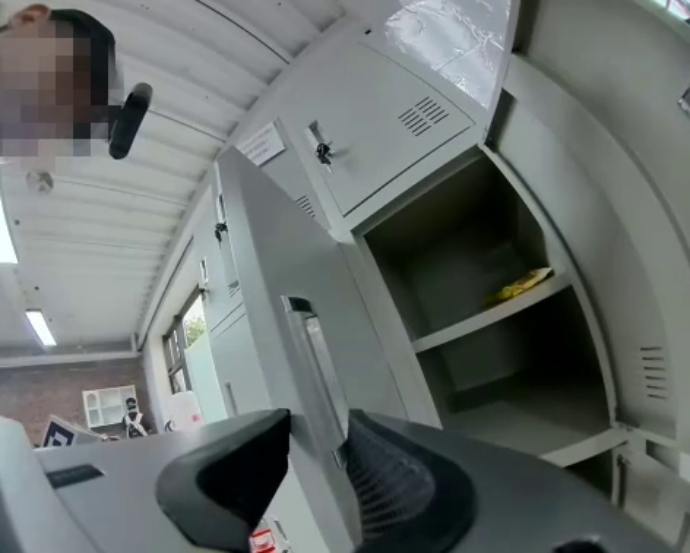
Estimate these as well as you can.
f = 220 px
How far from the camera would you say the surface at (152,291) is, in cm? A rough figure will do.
around 240 centimetres
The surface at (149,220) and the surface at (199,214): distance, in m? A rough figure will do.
around 0.61 metres
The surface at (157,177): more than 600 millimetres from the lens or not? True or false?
true
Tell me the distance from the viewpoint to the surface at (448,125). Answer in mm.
around 309 millimetres
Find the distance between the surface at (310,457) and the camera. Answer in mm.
around 89 millimetres
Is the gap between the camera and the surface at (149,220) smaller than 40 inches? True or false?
false
